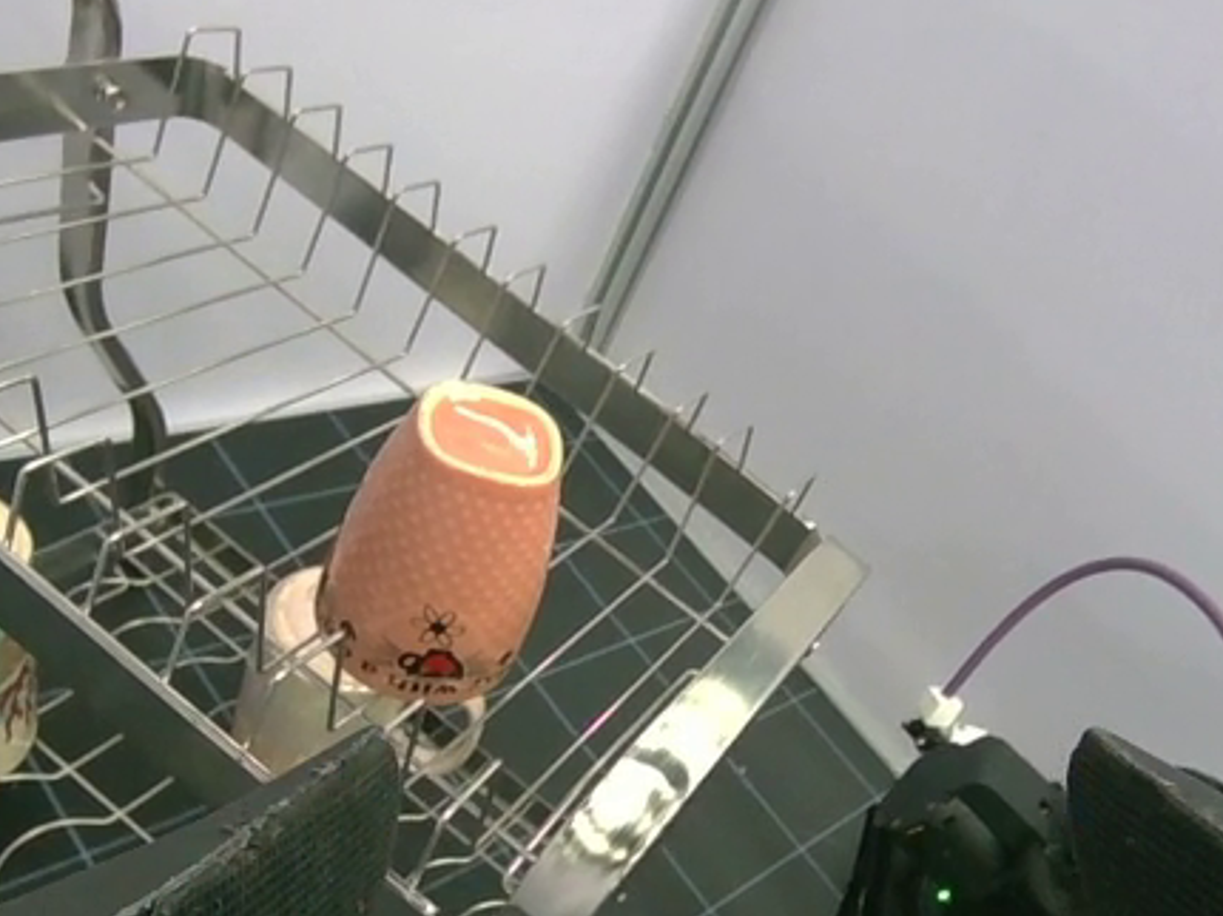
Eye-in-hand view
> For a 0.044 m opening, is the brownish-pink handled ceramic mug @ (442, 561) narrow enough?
No
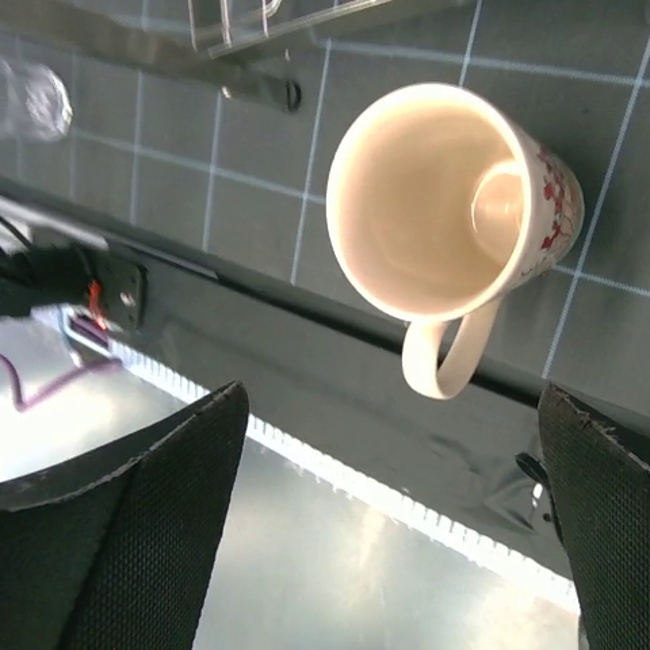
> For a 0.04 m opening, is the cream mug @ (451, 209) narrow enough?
No
